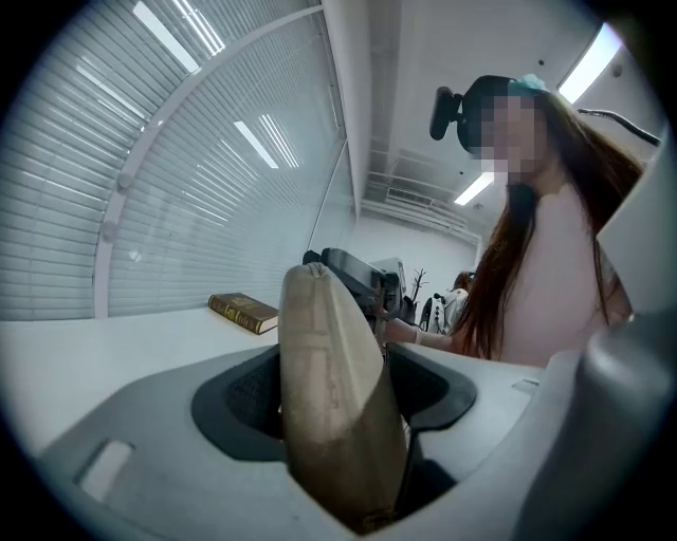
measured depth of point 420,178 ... 2.872 m.
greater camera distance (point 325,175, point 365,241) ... Point 365,241.
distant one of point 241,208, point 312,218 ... Point 312,218.
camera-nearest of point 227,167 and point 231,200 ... Point 227,167.
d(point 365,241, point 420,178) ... 1.840 m.
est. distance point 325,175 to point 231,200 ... 0.897 m.
